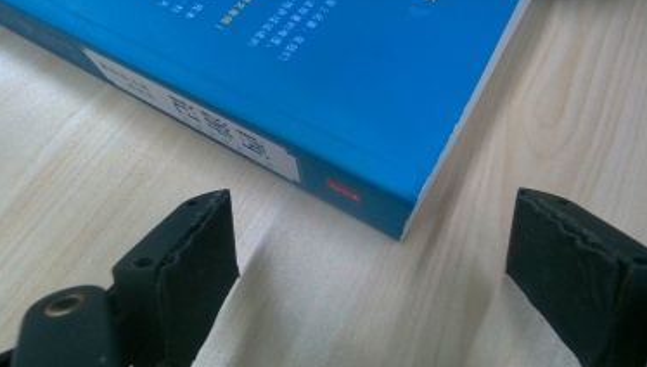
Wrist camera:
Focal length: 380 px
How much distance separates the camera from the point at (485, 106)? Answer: 13.9 centimeters
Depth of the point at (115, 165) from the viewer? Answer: 13.3 centimeters
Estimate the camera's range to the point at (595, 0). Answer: 16.1 centimeters
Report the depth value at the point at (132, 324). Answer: 6.1 centimeters
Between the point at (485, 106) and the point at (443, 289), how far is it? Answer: 7.1 centimeters
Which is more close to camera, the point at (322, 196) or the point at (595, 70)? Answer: the point at (322, 196)
